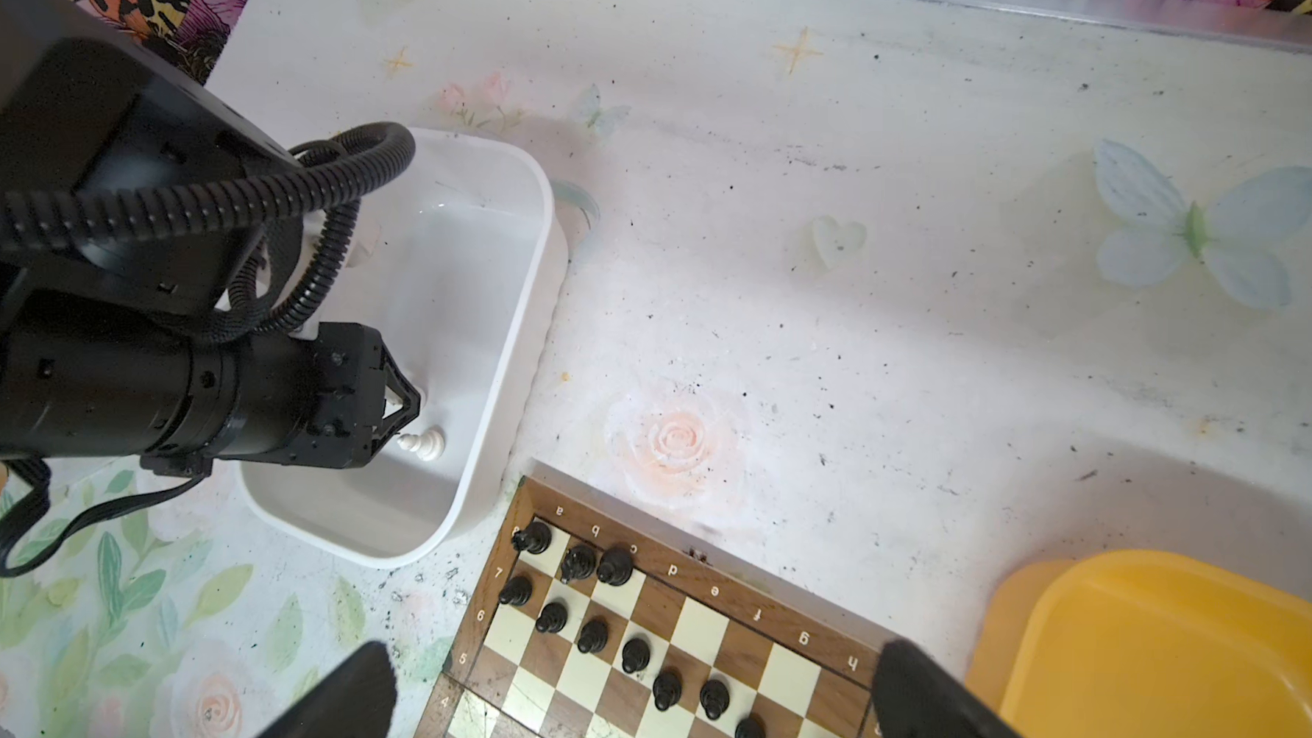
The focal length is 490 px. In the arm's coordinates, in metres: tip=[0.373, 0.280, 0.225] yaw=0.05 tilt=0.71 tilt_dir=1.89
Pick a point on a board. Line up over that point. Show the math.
Board: at (713, 597)
Going straight down, the gripper lands at: (709, 551)
Gap right in the picture ≈ 0.002 m
Gap up in the picture ≈ -0.022 m
Picture right, in the arm's axes = (cos(yaw), sin(yaw)) = (cos(0.05), sin(0.05)) = (0.999, 0.050)
Picture up, in the arm's axes = (-sin(yaw), cos(yaw)) = (-0.050, 0.999)
Move = gap right · picture right + gap up · picture up = 0.002 · (0.999, 0.050) + (-0.022) · (-0.050, 0.999) = (0.003, -0.022) m
New position = tip + move = (0.373, 0.280) + (0.003, -0.022) = (0.376, 0.258) m
Distance to move = √(0.003² + (-0.022)²) = 0.022 m
Lined up already (within 0.02 m)? 0.022 ≥ 0.02, so no
